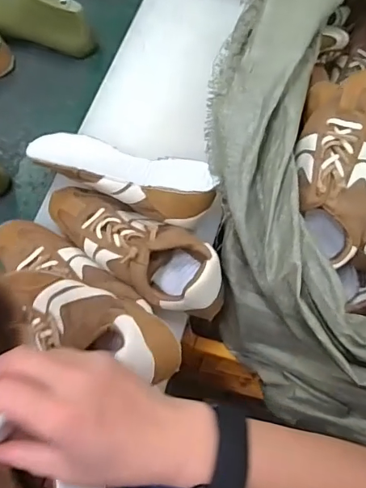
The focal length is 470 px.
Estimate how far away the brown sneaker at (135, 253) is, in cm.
58.6
